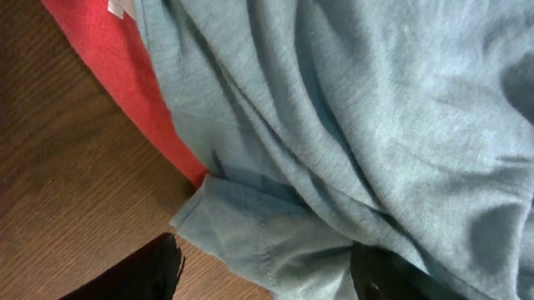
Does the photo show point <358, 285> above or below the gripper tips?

below

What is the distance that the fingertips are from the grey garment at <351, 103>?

5.7 centimetres

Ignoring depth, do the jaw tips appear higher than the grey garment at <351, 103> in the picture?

no

